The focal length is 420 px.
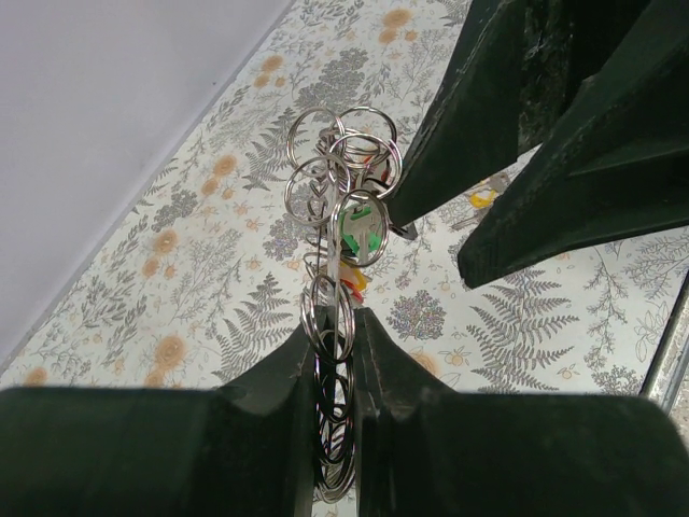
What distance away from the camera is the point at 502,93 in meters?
0.130

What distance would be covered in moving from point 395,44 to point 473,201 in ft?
1.044

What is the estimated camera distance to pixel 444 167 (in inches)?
5.32

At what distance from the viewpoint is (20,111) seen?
1.745 feet

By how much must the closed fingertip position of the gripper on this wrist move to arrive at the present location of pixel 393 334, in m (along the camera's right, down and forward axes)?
(0.054, 0.057, 0.303)

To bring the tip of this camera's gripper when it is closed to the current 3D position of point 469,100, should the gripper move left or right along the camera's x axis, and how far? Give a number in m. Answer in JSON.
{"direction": "right", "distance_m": 0.041}

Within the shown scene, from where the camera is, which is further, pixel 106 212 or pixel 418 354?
pixel 106 212

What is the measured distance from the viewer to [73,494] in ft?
0.094

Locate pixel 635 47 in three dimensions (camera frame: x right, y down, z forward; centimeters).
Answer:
(6.1, -4.6, 8.7)

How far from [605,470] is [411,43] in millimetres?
706

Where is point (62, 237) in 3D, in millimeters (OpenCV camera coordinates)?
(-434, -41, 633)

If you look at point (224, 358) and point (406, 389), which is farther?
point (224, 358)

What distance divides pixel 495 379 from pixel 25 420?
1.377 feet

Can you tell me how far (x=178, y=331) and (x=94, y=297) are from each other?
0.570 ft

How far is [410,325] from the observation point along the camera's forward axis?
1.478 ft

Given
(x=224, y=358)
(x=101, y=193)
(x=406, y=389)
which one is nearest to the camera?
(x=406, y=389)

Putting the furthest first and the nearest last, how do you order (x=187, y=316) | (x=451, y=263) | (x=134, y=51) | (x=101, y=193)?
(x=101, y=193), (x=134, y=51), (x=187, y=316), (x=451, y=263)

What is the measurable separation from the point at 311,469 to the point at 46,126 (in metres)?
0.656

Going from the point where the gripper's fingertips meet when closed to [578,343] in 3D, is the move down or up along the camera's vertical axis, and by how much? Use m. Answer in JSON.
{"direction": "down", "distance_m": 0.056}

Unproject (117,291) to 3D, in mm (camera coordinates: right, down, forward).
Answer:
(-332, 39, 601)

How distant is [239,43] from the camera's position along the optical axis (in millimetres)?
753

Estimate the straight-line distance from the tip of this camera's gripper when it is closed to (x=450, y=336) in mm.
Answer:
310

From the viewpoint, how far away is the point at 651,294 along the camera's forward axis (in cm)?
39.3

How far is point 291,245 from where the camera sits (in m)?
0.543

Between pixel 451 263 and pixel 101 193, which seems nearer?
pixel 451 263

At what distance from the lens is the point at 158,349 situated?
0.537 metres

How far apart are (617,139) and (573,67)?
55 millimetres
